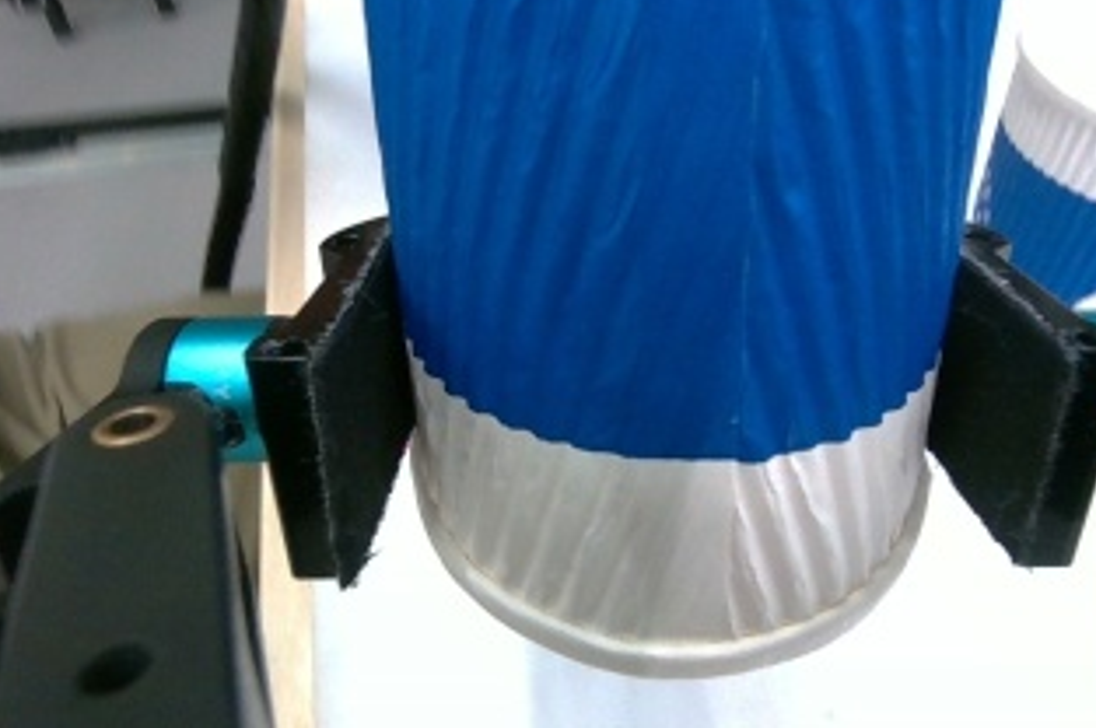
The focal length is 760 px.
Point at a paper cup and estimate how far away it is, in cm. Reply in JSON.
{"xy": [681, 64], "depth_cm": 5.9}
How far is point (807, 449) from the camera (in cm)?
7.6
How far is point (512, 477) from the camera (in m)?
0.08
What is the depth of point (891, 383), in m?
0.08
